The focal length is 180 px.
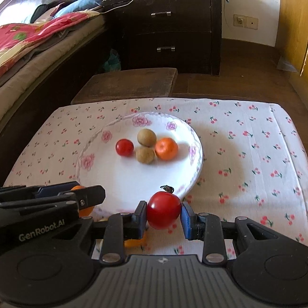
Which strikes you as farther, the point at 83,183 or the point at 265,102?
the point at 265,102

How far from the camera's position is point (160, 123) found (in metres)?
0.295

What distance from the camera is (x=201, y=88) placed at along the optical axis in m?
0.806

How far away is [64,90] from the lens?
1.768ft

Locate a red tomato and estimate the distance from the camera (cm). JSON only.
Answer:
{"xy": [164, 210], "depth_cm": 12.9}

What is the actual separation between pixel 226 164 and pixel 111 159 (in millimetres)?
181

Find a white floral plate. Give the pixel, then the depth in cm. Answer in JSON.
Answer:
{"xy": [104, 180], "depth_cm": 25.8}

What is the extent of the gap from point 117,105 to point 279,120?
345 millimetres

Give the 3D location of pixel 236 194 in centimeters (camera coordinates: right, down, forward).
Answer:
(10.9, 5.4, 21.3)

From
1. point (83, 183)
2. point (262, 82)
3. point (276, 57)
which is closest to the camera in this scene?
point (83, 183)

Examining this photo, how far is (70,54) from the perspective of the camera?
547mm

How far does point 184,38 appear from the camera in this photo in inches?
28.52

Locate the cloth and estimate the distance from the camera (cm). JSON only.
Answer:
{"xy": [256, 152], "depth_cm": 24.7}

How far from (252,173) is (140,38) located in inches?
33.28

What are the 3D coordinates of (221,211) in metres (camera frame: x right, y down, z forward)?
(0.085, 0.072, 0.204)

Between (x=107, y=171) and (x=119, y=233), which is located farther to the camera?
(x=107, y=171)

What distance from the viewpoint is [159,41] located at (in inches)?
30.14

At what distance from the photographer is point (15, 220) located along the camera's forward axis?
0.063 meters

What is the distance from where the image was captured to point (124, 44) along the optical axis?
794 mm

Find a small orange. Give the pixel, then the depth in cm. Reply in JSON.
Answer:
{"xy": [166, 148], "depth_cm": 24.9}

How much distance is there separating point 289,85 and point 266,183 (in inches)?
38.22

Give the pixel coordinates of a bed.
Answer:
[7, 61]

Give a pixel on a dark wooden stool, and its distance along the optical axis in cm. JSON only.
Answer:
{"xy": [128, 83], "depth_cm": 44.4}
